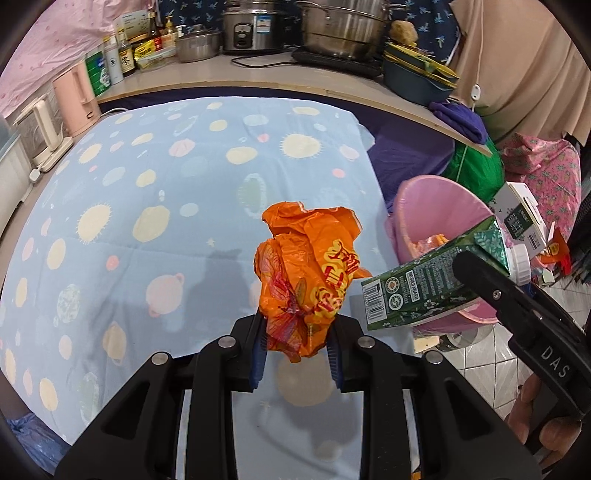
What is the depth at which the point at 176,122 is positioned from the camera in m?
0.36

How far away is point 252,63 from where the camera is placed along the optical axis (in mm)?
536

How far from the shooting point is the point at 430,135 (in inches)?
21.58

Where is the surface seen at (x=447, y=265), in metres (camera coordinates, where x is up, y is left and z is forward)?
(-0.017, -0.099, 0.124)

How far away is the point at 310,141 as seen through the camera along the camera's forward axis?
348 mm

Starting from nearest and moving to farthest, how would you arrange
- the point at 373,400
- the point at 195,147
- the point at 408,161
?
the point at 373,400 → the point at 195,147 → the point at 408,161

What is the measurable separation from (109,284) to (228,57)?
2.695ft

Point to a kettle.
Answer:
(75, 101)

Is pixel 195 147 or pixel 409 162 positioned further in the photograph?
pixel 409 162

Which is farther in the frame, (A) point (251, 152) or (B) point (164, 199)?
(A) point (251, 152)

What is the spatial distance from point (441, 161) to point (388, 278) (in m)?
0.67

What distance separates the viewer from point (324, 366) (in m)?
0.18

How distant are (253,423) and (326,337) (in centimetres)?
13.1

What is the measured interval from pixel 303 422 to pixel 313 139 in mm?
383

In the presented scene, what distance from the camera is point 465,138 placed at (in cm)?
42.8

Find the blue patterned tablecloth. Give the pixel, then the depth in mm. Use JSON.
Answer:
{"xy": [148, 185], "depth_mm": 266}

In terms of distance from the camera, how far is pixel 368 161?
35.4cm

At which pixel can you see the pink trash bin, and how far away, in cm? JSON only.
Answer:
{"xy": [436, 214], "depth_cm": 35.2}

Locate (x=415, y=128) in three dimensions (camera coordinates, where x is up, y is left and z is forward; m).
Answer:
(0.327, -0.352, 0.547)

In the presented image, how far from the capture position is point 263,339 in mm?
89

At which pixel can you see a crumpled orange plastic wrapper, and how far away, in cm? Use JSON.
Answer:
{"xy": [307, 273], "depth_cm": 9.3}

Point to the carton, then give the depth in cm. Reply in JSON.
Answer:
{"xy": [432, 284], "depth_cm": 13.0}
